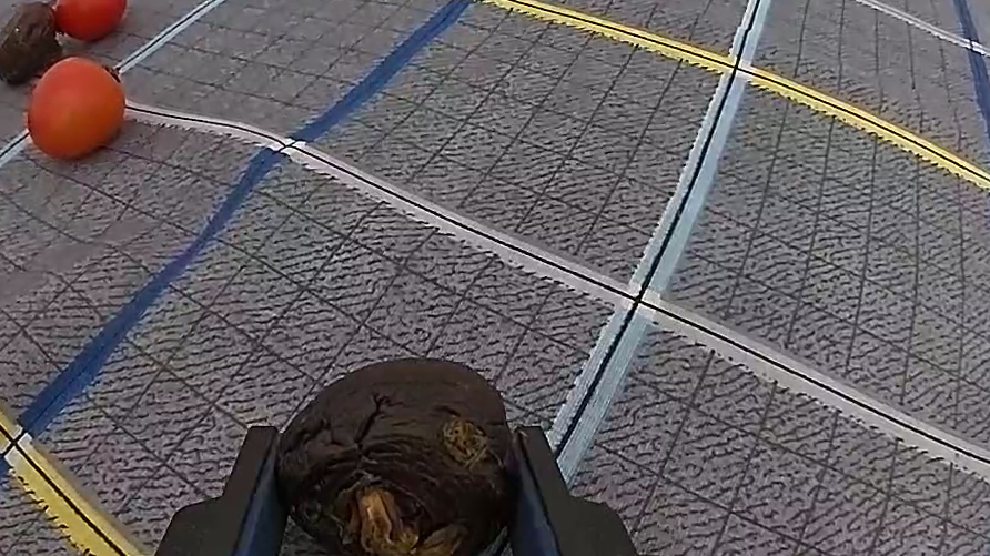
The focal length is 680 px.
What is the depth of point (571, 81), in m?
0.204
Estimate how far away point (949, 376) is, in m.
0.122
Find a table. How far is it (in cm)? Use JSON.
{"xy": [620, 142], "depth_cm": 18.3}
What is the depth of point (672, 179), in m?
0.172
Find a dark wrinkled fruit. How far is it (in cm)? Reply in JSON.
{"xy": [396, 478], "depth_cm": 9.7}
